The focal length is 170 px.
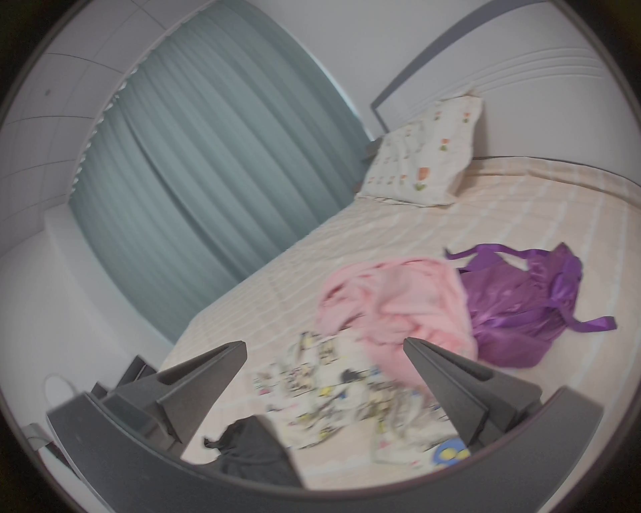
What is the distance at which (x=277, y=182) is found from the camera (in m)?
1.252

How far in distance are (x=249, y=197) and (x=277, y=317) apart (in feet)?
3.602

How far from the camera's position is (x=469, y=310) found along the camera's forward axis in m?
0.152

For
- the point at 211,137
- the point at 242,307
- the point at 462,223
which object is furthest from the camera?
the point at 211,137

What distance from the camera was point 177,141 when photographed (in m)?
1.002

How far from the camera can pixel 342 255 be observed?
0.566m

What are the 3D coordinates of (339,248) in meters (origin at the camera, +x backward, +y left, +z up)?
(-0.620, -0.071, 0.028)

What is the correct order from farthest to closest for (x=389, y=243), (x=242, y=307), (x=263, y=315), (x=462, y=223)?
(x=242, y=307), (x=263, y=315), (x=389, y=243), (x=462, y=223)

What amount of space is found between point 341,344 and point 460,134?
612 mm

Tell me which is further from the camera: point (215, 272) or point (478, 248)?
point (215, 272)

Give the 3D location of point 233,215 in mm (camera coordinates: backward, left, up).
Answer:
(-1312, 706, 335)

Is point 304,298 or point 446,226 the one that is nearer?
point 446,226

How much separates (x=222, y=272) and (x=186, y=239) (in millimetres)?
457

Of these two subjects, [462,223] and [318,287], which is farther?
[318,287]

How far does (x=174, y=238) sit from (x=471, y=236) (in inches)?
77.40

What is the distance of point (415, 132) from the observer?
1.749ft

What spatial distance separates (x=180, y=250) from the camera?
4.482 ft

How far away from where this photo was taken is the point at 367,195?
35.65 inches

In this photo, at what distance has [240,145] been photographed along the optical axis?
1107 mm

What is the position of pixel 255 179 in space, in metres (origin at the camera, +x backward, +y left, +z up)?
(-1.223, 0.497, 0.596)

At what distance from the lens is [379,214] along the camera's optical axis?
64.6 cm

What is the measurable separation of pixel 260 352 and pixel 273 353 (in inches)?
2.27

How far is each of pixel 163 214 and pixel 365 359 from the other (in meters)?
1.879
